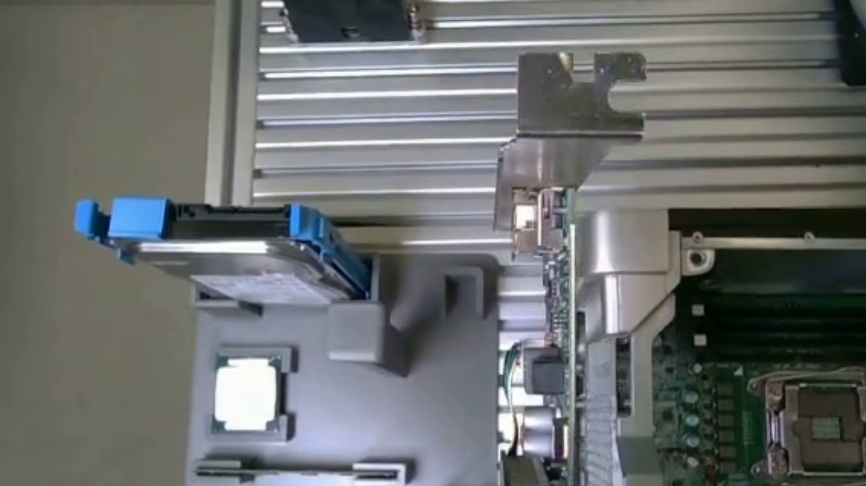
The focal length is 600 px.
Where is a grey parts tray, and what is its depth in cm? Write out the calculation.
Pixel: (374, 451)
Endpoints: (192, 400), (496, 400)
Size in pixels = 496 − 192 = 304 px
Real size ≈ 21.4 cm
Distance from the camera = focal length × real size / size in pixels = 600 × 21.4 / 304 = 42.2 cm
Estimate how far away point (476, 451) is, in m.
0.418
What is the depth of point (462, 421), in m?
0.421
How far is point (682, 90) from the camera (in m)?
0.460
